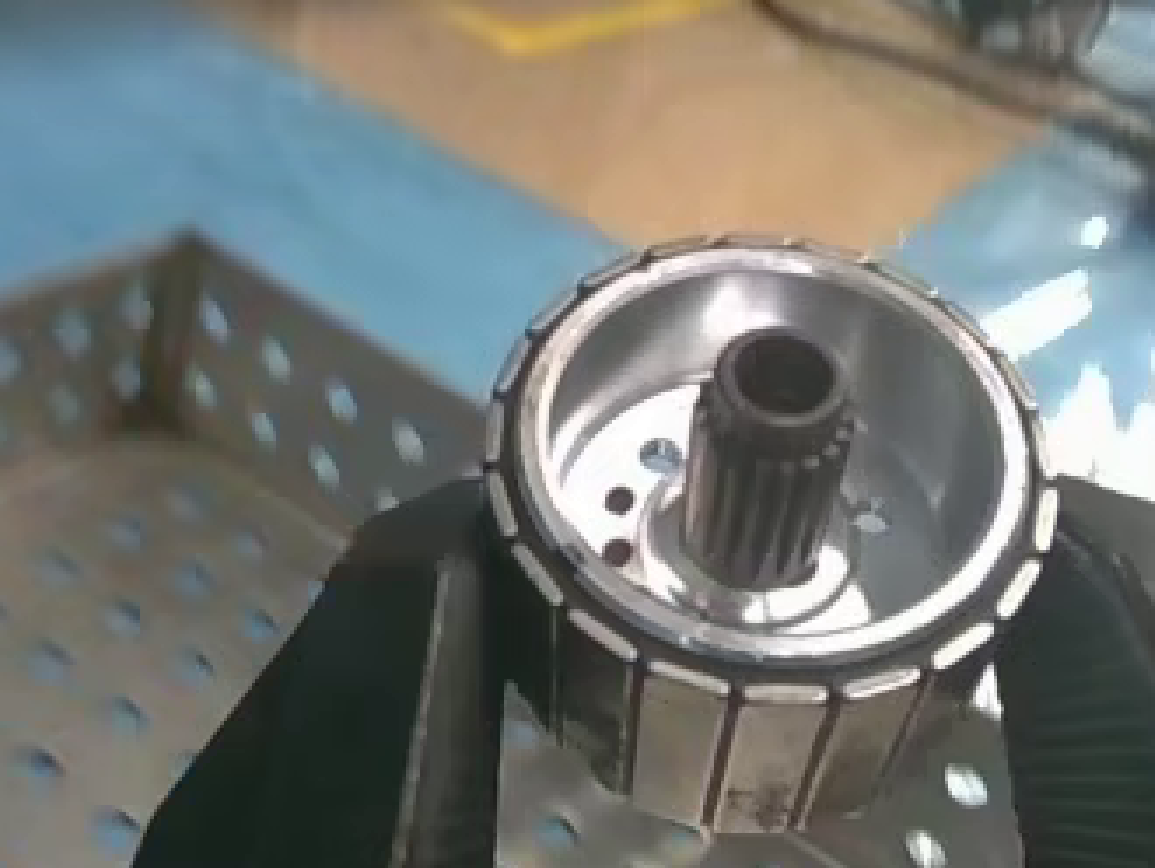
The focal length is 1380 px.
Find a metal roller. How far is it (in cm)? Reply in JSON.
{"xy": [764, 509], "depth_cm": 8.6}
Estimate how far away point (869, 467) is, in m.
0.101
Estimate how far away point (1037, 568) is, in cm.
8.7
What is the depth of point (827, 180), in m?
0.490
